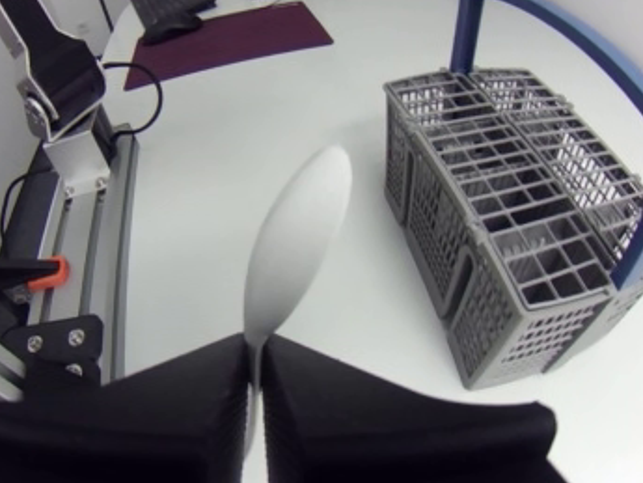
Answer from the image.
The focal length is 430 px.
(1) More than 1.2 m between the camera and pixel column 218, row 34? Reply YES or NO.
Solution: NO
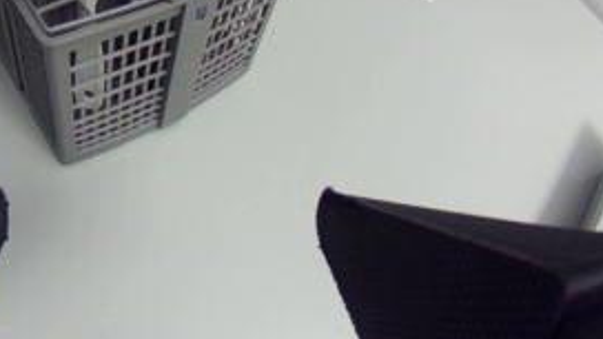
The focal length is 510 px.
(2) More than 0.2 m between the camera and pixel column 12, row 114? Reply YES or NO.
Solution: YES
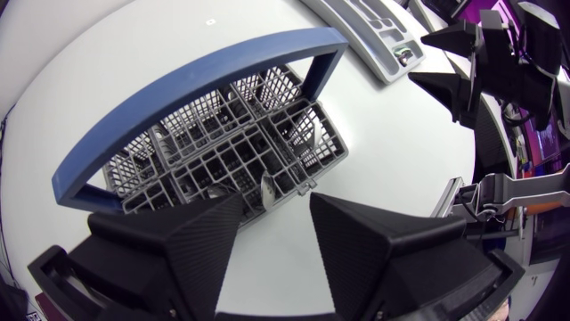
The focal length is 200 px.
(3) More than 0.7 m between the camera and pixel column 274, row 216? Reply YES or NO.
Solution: NO
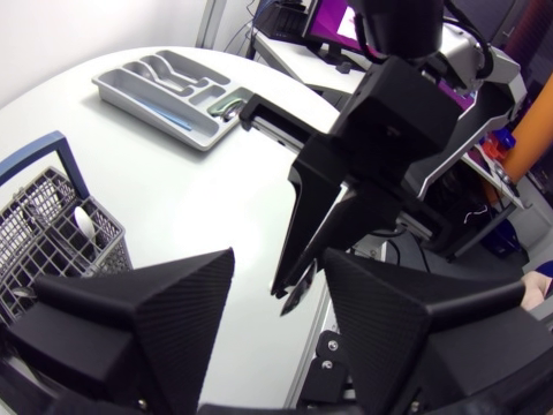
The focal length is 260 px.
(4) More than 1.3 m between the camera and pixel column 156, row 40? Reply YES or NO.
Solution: NO
